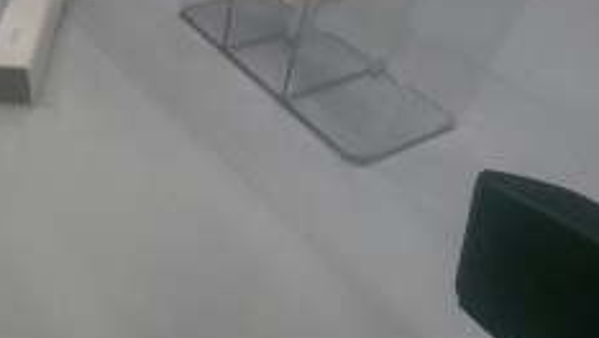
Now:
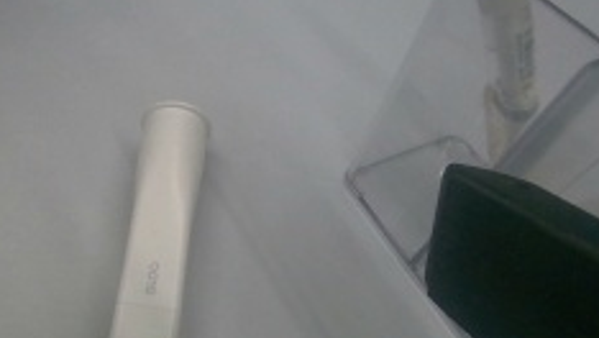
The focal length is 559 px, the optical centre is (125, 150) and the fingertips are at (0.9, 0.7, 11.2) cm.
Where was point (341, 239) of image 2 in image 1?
[173, 43]
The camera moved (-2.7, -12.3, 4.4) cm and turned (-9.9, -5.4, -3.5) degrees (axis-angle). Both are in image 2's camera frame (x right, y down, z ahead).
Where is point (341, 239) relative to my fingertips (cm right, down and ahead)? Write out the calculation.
Same point in image 1: (173, 43)
Lens distortion: small
Without the rotation = (173, 43) rotated by (9.9, 5.4, 3.5) degrees = (241, -59)
Disparity in y = -59 − 239 = -298 px
Pixels from centre = -59 − 150 = -209 px
Depth = (focal length × move down − pixels from centre × move ahead) ÷ disparity = (559 × (-12.3) − (-209) × 4.4) ÷ (-298) = (-6875.7 − (-919.6)) ÷ (-298) = -5956.1 ÷ (-298) = 20.0 cm
Right of the camera = (x − centre x) × depth ÷ focal length = (341 − 125) × 20.0 ÷ 559 = 7.7 cm
Down from the camera = (y − centre y) × depth ÷ focal length = (239 − 150) × 20.0 ÷ 559 = 3.2 cm
From the fingertips = (right, down, depth) − fingertips = (7.7, 3.2, 20.0) − (0.9, 0.7, 11.2) = (6.8, 2.5, 8.8) cm
If I closed now, would that point be between the fingertips? no
